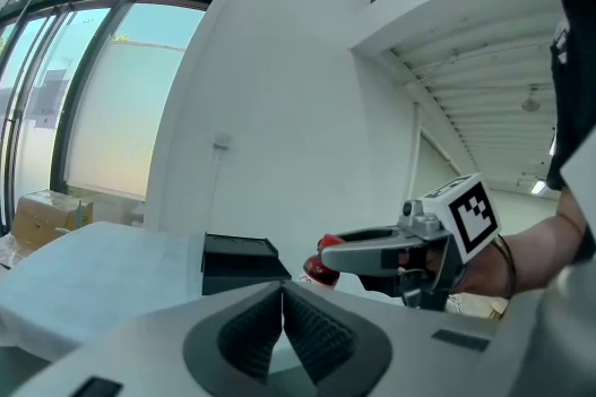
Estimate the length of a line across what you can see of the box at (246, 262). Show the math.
Actual size ~ 25.0 cm
Edge pixels: (201, 264), (279, 261)
Size in the image = sqrt((279 - 201)**2 + (264 - 261)**2) = 78 px
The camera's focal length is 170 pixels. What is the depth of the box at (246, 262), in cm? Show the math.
Depth = focal length * actual size / size in the image = 170 * 25.0 / 78 = 54.5 cm
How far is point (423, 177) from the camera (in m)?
2.142
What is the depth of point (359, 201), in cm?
142.8
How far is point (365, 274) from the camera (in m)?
0.145
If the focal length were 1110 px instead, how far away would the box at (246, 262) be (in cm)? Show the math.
Depth = focal length * actual size / size in the image = 1110 * 25.0 / 78 = 355.8 cm
